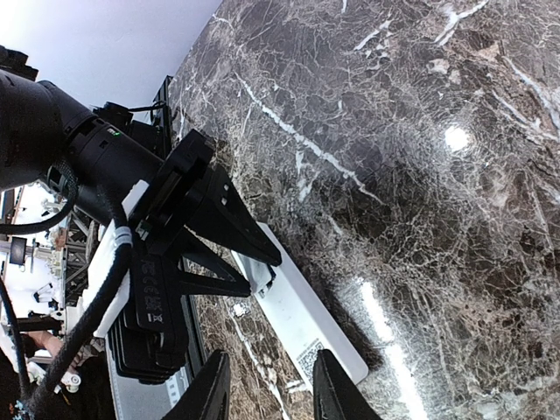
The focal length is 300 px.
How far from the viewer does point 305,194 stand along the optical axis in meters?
0.230

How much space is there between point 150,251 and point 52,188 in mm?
75

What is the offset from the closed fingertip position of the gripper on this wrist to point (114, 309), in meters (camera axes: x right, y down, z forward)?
(-0.060, -0.015, 0.005)

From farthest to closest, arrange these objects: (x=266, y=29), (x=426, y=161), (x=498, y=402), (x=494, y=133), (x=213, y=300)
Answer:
(x=266, y=29), (x=213, y=300), (x=426, y=161), (x=494, y=133), (x=498, y=402)

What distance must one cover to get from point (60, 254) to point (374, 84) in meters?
3.333

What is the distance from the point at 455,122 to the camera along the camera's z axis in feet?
0.482

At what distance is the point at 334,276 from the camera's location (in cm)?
19.5

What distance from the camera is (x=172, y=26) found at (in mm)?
530

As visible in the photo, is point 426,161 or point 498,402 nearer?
point 498,402

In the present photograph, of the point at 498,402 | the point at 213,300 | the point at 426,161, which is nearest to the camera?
the point at 498,402

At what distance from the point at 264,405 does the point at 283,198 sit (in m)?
0.178

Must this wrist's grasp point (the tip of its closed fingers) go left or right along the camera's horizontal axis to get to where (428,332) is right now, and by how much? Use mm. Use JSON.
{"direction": "right", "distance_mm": 85}

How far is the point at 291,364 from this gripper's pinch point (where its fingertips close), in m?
0.130

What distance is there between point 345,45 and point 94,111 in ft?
1.317

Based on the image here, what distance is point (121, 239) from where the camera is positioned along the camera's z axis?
10.8 centimetres

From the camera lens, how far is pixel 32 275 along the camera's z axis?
2460 millimetres

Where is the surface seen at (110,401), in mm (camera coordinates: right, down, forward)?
(-492, 582, 698)

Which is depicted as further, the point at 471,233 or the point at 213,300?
the point at 213,300

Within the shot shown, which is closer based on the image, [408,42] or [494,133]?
[494,133]

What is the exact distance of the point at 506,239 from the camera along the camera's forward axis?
11.7 centimetres

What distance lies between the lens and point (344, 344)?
0.164 m

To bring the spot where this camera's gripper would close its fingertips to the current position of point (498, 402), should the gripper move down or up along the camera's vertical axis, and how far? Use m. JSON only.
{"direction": "down", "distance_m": 0.044}

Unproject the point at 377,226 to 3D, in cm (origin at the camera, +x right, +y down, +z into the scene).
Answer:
(6.6, 1.0, 17.8)

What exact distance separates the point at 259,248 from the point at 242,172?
13.0cm

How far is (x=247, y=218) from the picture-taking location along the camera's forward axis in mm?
205

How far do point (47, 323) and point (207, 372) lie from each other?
1077 millimetres

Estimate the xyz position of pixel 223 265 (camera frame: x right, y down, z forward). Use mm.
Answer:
(-36, 41, 219)
